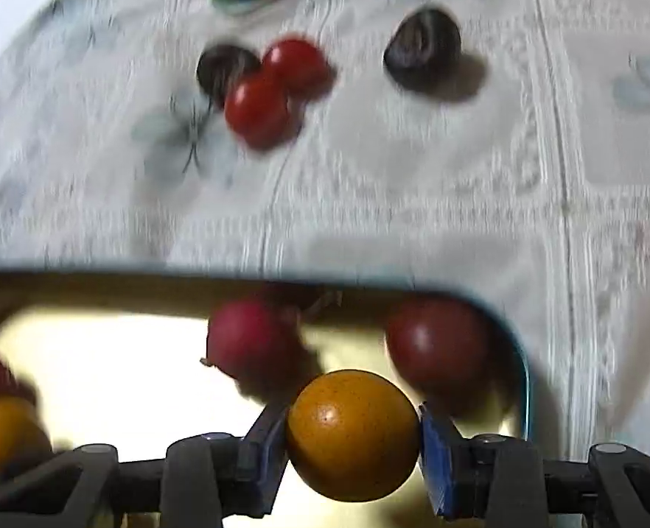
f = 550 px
Please tell me the depth of the spot at 381,54 as seen from the camera. [m] Leave out the unit.
Answer:
0.299
Is the spot at 571,243 nearer than 0.4 metres to the camera or not? Return a boolean.
Answer:
true
Estimate how far from the lens the spot at 570,30 is. [m] Leave out the unit.
Answer:
0.263
Say the depth of the spot at 29,300. [m] Leave out the unit.
Answer:
0.284
Is the spot at 377,121 farther from the camera than the spot at 4,71, or is it the other way around?
Answer:
spot at 4,71
So how far away from us is the spot at 127,440 in this picture (m)? Leave out the unit.
Answer:
0.234
Checking: how far is the spot at 377,121 from the spot at 571,243 (m)? Leave out the unit.
Answer:
0.117
